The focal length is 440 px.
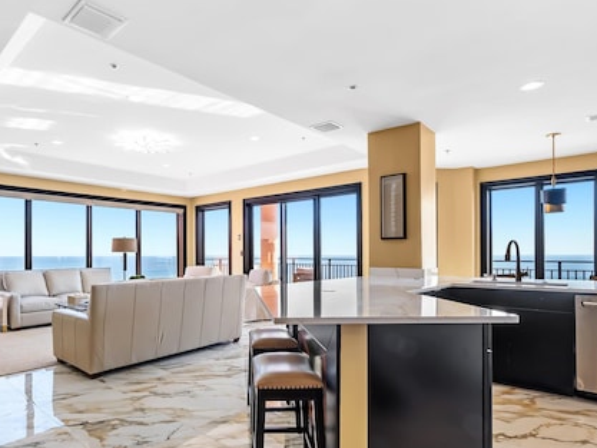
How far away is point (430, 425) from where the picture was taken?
2176 millimetres

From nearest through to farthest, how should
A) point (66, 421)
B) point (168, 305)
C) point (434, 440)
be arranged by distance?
1. point (434, 440)
2. point (66, 421)
3. point (168, 305)

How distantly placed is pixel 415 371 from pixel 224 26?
216 centimetres

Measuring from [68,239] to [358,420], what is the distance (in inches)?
311

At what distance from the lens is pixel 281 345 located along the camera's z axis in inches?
109

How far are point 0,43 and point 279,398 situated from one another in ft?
8.95

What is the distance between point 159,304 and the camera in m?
4.36

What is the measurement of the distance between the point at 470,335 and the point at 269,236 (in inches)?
284

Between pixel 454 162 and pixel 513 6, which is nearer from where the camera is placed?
pixel 513 6

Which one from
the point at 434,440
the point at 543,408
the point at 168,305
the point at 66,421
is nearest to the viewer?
the point at 434,440

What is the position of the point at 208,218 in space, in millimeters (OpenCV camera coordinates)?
(-2218, -140, 10484)

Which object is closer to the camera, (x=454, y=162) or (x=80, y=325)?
(x=80, y=325)

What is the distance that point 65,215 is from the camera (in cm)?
819

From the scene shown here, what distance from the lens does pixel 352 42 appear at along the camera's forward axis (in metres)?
2.87

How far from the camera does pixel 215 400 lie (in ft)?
11.3

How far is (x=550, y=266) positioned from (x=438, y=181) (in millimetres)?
2108

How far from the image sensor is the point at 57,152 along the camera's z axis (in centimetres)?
680

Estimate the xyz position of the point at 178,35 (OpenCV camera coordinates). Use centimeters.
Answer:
(-74, -116, 261)

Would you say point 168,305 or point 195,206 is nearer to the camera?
point 168,305

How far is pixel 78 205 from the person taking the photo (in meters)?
8.37

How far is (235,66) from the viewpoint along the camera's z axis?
312 cm

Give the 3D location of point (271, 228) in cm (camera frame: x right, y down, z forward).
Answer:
(-61, 9, 930)

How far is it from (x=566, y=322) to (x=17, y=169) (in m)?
7.71
